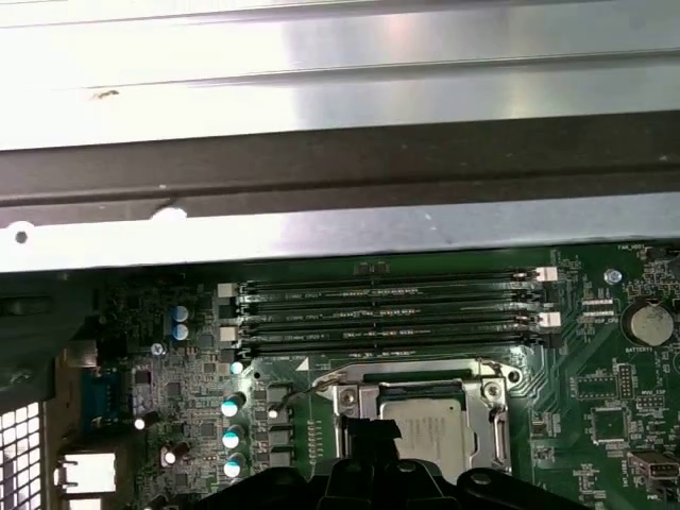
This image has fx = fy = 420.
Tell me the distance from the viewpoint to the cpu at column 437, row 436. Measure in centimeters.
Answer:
19.8 centimeters
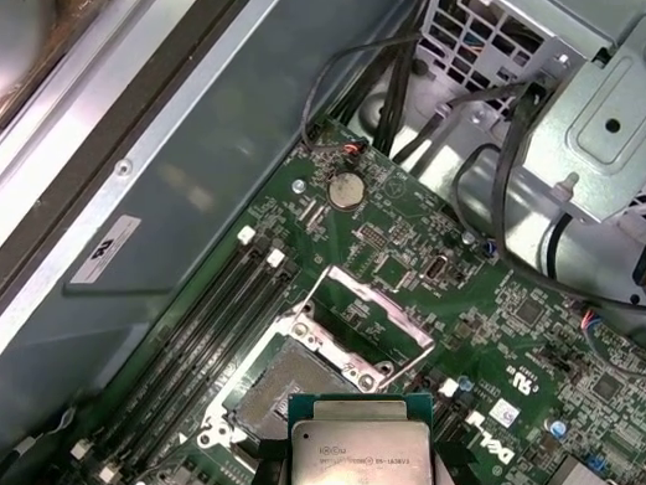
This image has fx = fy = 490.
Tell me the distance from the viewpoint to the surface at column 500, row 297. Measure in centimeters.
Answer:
27.5 centimeters
